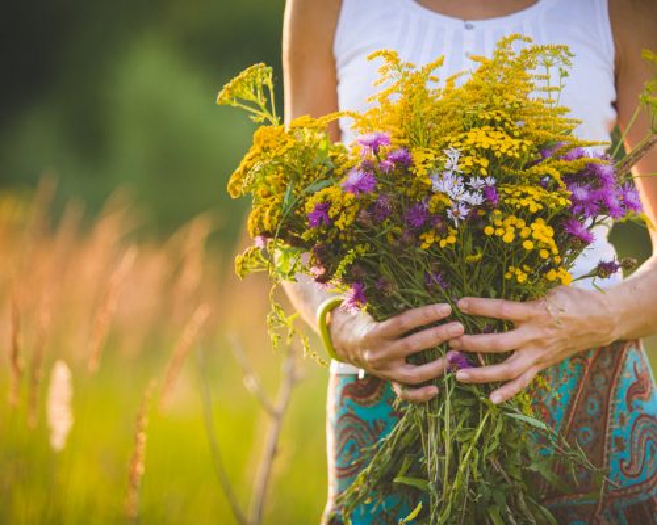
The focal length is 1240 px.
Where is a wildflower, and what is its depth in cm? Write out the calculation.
Pixel: (59, 404)
Edge pixels: (58, 450), (61, 361)
Apparent size = sqrt((61 - 58)^2 + (450 - 361)^2) = 89 px
Real size: about 12.3 cm
Distance from the camera = focal length * real size / apparent size = 1240 * 12.3 / 89 = 171.4 cm
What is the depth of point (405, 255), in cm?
126.7
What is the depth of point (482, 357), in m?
1.30
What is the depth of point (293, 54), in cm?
158.0
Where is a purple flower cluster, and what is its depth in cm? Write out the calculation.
Pixel: (599, 189)
Edge pixels: (564, 158), (637, 211)
Apparent size = sqrt((637 - 564)^2 + (211 - 158)^2) = 90 px
Real size: about 9.2 cm
Distance from the camera = focal length * real size / apparent size = 1240 * 9.2 / 90 = 126.8 cm
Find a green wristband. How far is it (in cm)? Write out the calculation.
Pixel: (325, 324)
Edge pixels: (327, 299), (333, 358)
Apparent size = sqrt((333 - 327)^2 + (358 - 299)^2) = 59 px
Real size: about 6.7 cm
Distance from the camera = focal length * real size / apparent size = 1240 * 6.7 / 59 = 140.8 cm
